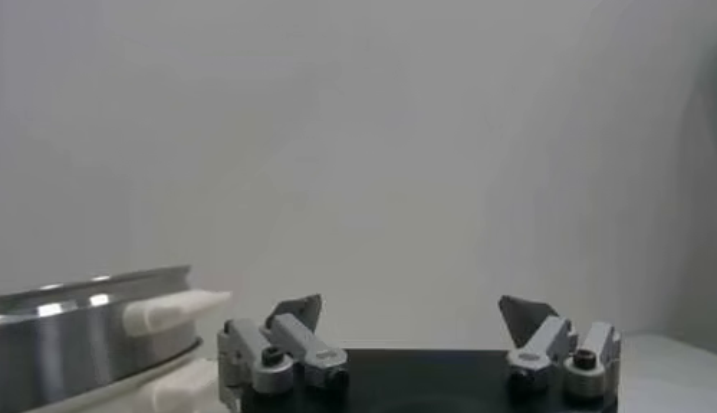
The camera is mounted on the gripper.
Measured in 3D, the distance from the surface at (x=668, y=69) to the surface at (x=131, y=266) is 0.89m.
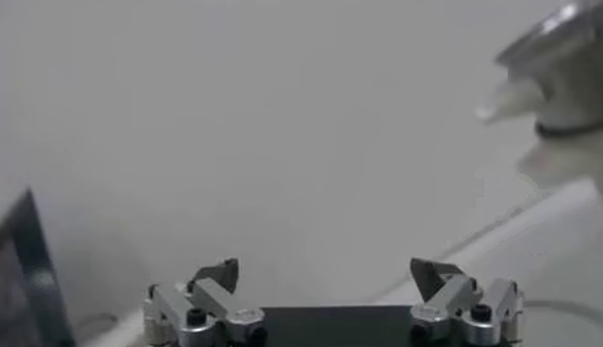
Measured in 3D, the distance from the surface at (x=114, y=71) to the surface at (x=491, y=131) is 0.63m.
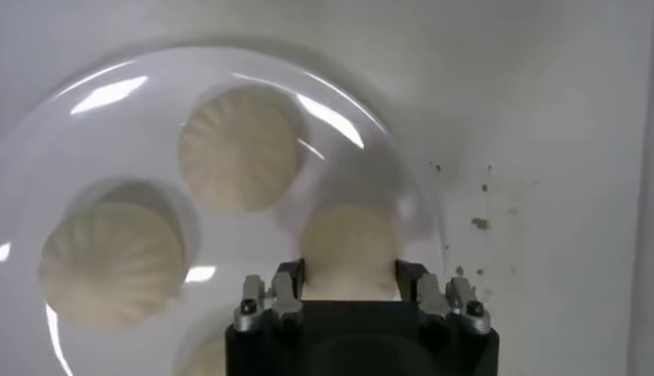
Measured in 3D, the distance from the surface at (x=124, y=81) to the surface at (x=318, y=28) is 0.14m.
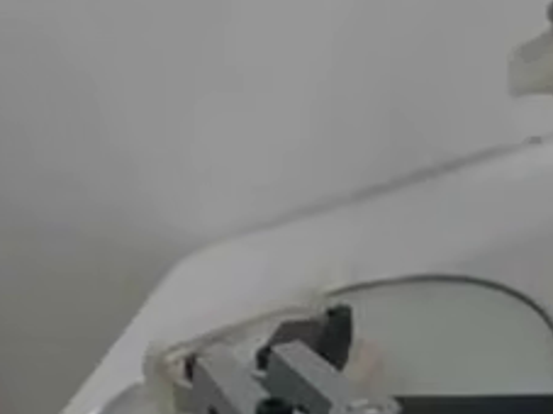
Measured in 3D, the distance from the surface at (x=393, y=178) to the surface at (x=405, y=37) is 0.13m.
